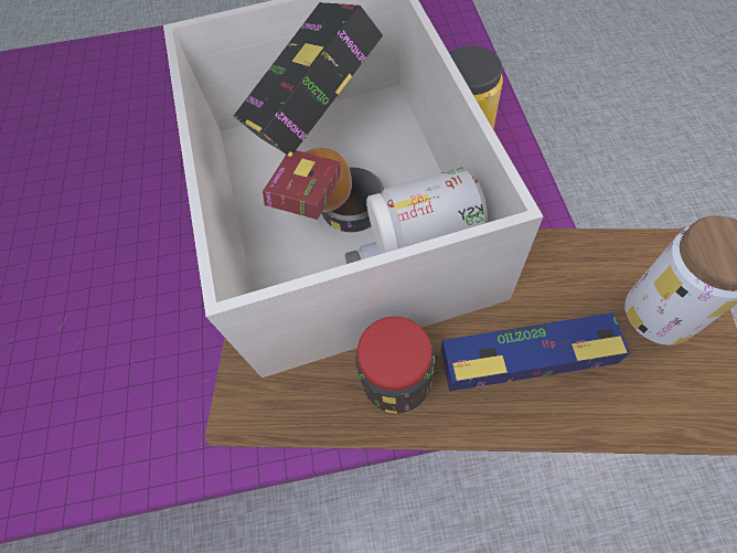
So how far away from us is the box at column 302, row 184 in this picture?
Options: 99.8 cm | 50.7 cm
50.7 cm
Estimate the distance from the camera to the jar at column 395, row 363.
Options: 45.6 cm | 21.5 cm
45.6 cm
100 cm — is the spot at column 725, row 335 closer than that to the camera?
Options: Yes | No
Yes
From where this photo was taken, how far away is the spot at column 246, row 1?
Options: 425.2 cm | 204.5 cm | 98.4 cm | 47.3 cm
204.5 cm
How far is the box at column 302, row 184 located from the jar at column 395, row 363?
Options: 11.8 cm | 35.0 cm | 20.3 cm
20.3 cm
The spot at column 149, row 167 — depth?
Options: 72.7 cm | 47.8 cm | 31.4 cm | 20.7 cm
72.7 cm
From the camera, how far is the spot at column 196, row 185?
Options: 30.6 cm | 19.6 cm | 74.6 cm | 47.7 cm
47.7 cm
